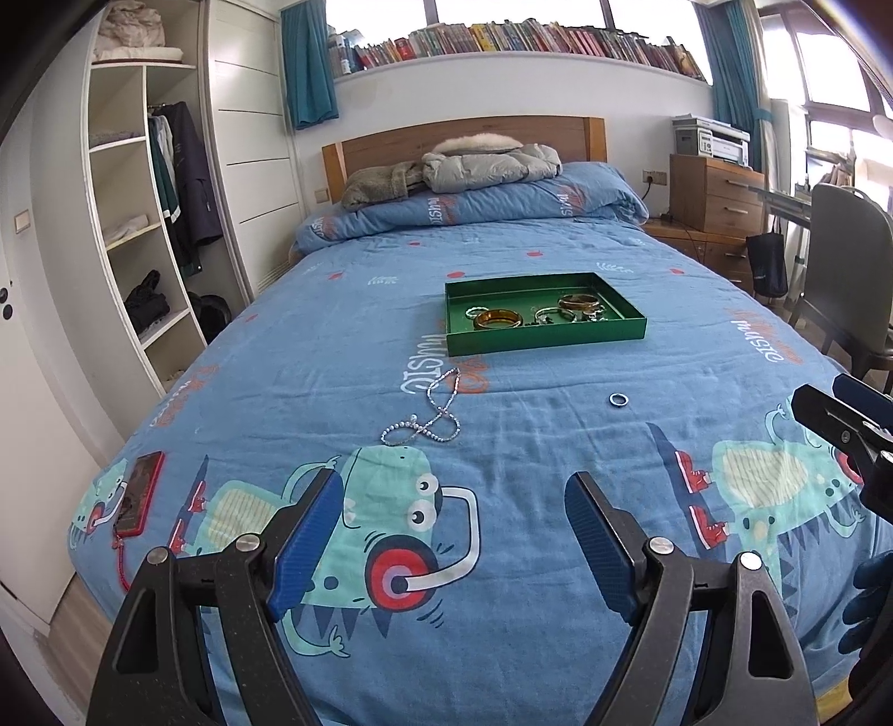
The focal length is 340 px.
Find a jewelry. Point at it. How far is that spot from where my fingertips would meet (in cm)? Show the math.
Where the fingertips would meet: at (453, 470), depth ≈ 13.1 cm
Jewelry: at (491, 316), depth ≈ 55.0 cm
Ahead = object depth − fingertip depth = 55.0 − 13.1 = 41.9 cm
Right of the fingertips ≈ 6.1 cm
Down from the fingertips ≈ -13.9 cm
Straight-line distance = √(ahead² + right² + down²) = √(41.9² + 6.1² + (-13.9)²) = 44.6 cm
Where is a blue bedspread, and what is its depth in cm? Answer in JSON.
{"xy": [339, 351], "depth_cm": 53.8}
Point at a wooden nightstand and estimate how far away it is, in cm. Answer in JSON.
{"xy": [724, 253], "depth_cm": 135.8}
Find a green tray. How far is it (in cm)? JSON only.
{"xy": [528, 293], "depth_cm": 62.7}
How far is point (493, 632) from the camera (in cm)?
19.8
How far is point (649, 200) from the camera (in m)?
1.62
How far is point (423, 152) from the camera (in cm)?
154.1
